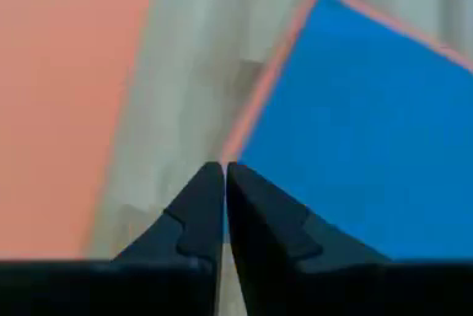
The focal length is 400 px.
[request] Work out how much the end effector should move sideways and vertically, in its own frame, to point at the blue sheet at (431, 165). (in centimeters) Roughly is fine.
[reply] 19 cm to the right and 9 cm down
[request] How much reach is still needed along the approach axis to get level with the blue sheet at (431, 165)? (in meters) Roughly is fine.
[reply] 0.19 m
